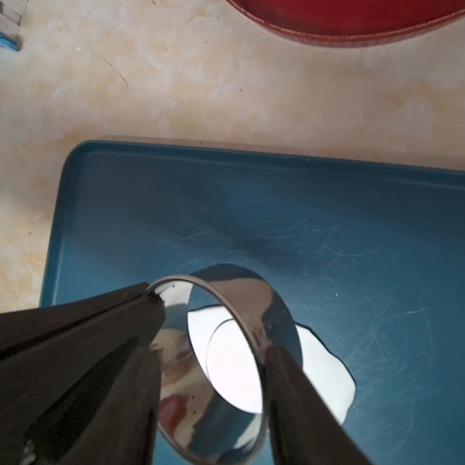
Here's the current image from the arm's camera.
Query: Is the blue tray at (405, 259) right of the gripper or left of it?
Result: right
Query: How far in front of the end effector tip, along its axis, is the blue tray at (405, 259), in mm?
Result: 103
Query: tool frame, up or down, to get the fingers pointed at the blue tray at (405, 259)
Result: down
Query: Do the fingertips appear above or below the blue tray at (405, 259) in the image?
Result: below
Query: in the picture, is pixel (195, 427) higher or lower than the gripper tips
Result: lower
